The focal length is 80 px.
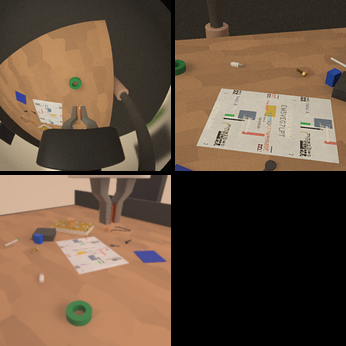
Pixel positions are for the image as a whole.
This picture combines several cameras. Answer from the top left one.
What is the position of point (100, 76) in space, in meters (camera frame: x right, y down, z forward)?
(0.080, -0.045, 0.384)

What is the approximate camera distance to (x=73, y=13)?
0.776 metres

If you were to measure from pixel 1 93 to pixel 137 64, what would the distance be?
85.83 inches

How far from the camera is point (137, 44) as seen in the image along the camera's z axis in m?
1.112

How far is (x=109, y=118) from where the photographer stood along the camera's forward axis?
59.5 cm

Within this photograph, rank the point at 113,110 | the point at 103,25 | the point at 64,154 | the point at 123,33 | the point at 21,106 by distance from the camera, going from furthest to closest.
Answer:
the point at 113,110
the point at 123,33
the point at 21,106
the point at 103,25
the point at 64,154

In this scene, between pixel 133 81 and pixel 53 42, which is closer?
pixel 53 42

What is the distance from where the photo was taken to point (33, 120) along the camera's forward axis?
543 millimetres

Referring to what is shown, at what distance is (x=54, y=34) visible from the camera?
0.252 m

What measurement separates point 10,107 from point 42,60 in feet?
2.064

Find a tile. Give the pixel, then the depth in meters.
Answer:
[21,97], 0.391 meters

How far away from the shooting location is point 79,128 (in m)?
0.635

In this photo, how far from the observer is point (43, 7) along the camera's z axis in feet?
1.942

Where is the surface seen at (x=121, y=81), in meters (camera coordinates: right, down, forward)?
(0.778, -0.080, 1.500)

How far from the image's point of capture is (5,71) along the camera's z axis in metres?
0.276

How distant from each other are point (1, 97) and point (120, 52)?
1794 millimetres

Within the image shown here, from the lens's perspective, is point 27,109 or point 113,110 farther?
point 113,110

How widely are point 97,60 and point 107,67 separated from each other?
2.60 inches
